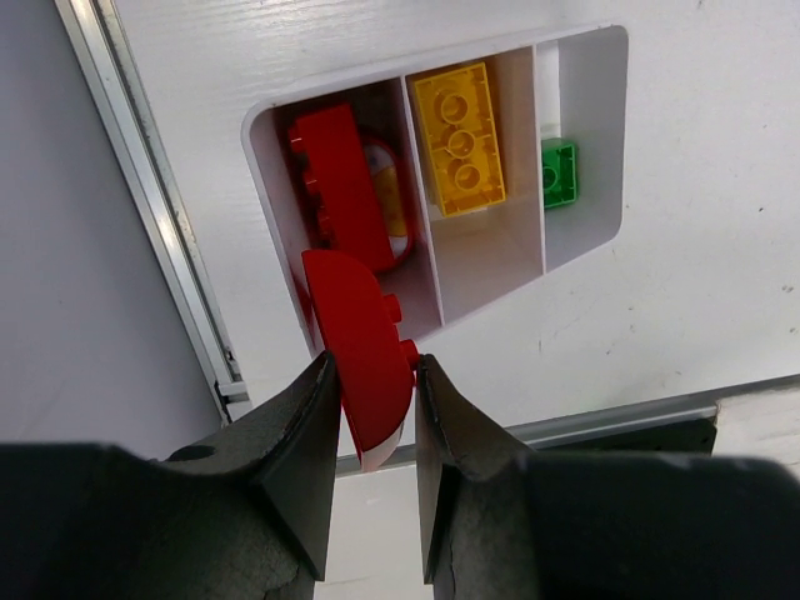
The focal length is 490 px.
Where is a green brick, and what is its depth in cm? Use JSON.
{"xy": [559, 153], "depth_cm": 25.6}
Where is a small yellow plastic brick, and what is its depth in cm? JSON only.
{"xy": [454, 100], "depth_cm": 21.5}
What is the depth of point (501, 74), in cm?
20.4
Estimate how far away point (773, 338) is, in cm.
36.9
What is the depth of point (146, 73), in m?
0.239
